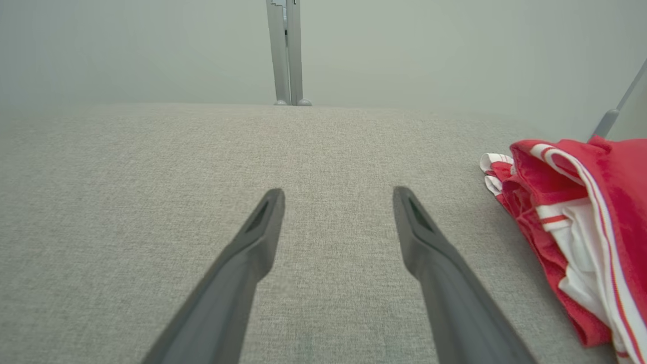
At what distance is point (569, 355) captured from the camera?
15.5 cm

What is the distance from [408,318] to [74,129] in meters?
0.446

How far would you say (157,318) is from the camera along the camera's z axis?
0.543 feet

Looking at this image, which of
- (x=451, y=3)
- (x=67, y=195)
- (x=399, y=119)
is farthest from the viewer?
(x=451, y=3)

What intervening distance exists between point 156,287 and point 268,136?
0.193 metres

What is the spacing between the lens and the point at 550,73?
676mm

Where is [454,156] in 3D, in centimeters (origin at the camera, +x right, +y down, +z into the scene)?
(14.7, -2.8, 30.5)

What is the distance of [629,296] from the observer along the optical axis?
0.144 meters

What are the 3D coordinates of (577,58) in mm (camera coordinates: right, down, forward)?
(648, -314, 654)

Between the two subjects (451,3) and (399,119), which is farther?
(451,3)

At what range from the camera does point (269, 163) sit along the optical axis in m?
0.281

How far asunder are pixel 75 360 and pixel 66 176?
0.678ft

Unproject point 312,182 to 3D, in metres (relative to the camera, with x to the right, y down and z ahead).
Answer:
(-0.010, 0.001, 0.259)

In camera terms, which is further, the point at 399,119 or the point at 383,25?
the point at 383,25

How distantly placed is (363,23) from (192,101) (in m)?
0.453

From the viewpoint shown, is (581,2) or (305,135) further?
(581,2)

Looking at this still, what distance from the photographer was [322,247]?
0.204 meters

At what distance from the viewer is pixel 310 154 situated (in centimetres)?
29.4

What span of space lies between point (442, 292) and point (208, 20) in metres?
0.682

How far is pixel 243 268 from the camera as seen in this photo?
75 mm

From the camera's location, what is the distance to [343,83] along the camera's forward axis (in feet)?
2.206

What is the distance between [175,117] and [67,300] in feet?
0.847

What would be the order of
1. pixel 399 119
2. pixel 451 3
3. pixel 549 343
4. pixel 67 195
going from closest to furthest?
1. pixel 549 343
2. pixel 67 195
3. pixel 399 119
4. pixel 451 3
